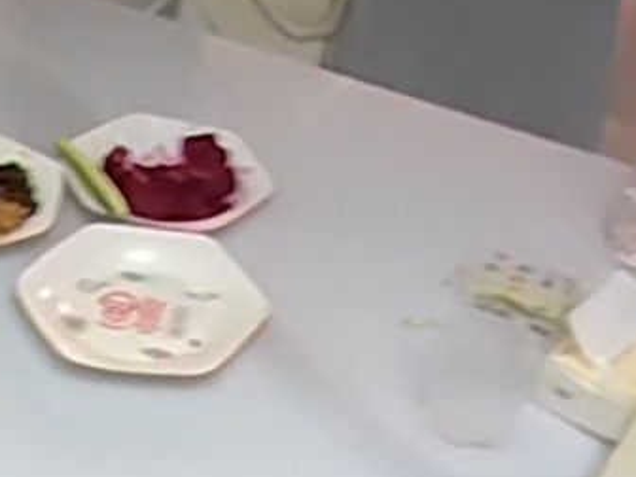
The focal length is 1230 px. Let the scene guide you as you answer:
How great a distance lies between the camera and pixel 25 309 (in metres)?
0.999

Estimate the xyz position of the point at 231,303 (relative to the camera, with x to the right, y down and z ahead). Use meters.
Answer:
(-0.073, 0.055, 1.044)

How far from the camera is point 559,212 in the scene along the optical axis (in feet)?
4.233

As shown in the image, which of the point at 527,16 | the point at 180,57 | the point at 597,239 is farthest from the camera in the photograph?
the point at 527,16

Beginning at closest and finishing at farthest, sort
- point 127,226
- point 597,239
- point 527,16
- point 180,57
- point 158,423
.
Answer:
point 158,423, point 127,226, point 597,239, point 180,57, point 527,16

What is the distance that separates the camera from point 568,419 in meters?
1.008

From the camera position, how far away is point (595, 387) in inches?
39.70

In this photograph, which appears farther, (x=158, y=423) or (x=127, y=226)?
(x=127, y=226)

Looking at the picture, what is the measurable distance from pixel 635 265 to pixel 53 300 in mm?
549

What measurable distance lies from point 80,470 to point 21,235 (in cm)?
26.4

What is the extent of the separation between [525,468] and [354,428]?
135mm

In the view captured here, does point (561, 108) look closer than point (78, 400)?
No

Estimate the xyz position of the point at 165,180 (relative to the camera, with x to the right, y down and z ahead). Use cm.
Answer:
(-14.2, -5.4, 115.0)

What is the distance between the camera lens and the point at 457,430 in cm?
98.5

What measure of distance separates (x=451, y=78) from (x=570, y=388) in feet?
2.942

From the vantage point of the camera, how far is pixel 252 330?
1.024 m

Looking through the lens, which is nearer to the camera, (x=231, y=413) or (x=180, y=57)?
(x=231, y=413)

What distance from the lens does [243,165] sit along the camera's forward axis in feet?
3.981

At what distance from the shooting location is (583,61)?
175.3cm

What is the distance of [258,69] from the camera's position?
1.443m

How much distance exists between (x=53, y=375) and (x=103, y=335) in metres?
0.072

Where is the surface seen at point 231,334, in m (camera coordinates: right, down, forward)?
(-0.071, 0.079, 1.018)

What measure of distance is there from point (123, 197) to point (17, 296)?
16.4cm
